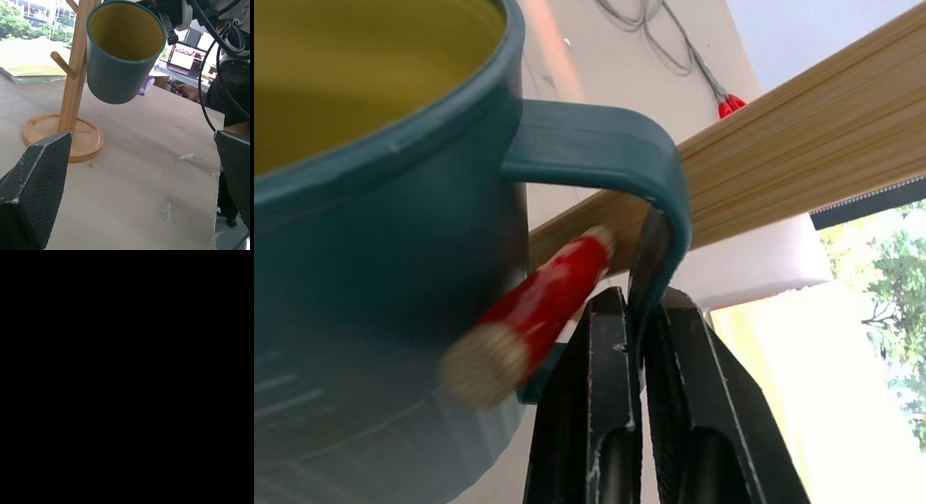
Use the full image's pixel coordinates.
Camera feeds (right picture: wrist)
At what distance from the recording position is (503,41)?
6.2 centimetres

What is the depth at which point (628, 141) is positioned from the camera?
67mm

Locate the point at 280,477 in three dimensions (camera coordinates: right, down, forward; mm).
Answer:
(-52, 38, 71)

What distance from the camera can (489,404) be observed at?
67 mm

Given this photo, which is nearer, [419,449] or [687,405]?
[687,405]

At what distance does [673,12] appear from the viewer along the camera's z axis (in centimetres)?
44.2

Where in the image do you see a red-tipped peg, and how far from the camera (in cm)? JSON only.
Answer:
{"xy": [532, 319], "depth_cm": 6.8}

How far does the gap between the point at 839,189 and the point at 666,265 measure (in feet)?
0.138

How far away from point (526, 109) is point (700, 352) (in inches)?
1.91

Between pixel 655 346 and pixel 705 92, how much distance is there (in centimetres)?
42.6

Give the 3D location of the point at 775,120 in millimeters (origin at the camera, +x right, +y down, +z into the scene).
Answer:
(37, -26, 84)

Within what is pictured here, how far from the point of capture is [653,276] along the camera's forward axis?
0.072 metres

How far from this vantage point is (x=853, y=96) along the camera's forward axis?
7.6cm

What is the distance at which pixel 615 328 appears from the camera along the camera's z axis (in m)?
0.072

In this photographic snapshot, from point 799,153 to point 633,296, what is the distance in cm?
4.4

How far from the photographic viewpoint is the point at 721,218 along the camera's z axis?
9.9 cm
